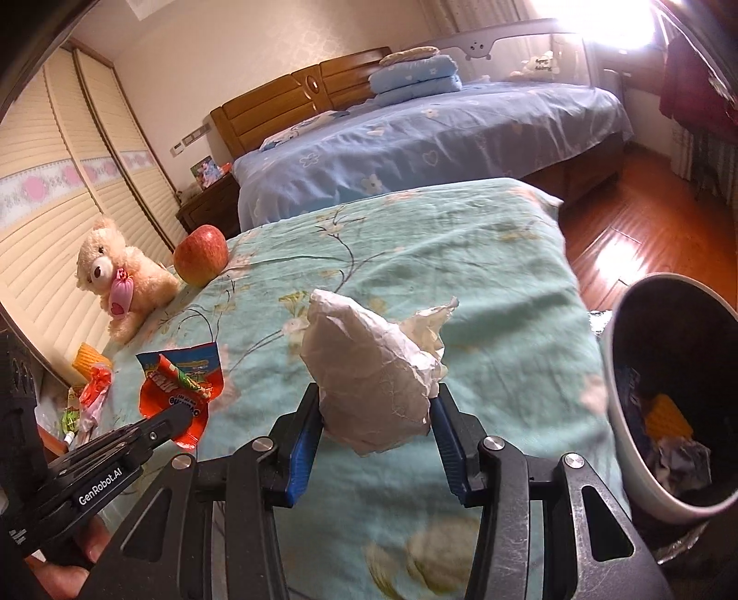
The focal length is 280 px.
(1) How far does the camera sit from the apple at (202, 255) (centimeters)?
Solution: 33.7cm
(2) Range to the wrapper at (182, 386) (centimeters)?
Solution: 15.5cm
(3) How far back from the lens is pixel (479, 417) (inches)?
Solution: 5.2in
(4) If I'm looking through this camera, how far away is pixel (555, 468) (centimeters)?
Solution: 6.3cm
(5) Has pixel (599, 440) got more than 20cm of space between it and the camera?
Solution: no
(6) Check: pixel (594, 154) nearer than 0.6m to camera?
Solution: no
